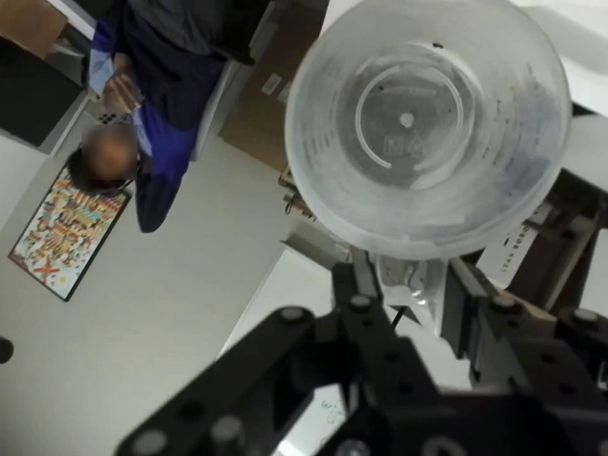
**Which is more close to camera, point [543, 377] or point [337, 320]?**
point [543, 377]

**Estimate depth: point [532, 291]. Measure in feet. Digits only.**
4.4

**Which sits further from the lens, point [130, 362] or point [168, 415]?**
point [130, 362]

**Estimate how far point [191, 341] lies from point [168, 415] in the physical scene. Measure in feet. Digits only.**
6.1

